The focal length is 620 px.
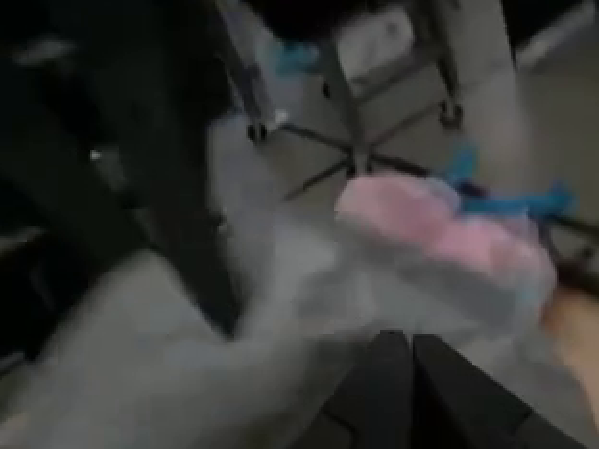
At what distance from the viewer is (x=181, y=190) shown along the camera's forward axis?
14.9 cm

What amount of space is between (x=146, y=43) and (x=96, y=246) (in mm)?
52

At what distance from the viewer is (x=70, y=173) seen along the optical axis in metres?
0.152

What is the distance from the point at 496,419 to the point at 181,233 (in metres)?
0.093

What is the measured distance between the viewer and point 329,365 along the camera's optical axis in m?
0.125

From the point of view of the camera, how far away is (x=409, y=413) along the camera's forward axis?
7.4 cm

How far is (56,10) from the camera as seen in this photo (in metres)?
0.154

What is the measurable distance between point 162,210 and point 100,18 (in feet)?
0.165

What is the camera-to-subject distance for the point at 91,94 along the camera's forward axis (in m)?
0.157

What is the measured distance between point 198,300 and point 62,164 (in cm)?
4.8

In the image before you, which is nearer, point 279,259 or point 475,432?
point 475,432

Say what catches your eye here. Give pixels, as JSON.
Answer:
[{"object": "liner", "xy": [239, 365]}]

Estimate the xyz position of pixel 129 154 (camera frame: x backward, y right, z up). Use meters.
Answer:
(-0.150, -0.040, 0.016)

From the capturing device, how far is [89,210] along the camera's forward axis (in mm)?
152

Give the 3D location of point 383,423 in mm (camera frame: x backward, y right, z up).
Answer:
(-69, 10, -23)

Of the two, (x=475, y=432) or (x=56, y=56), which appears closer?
(x=475, y=432)

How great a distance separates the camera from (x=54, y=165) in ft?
0.496

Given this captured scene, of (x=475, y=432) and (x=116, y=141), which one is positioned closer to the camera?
(x=475, y=432)
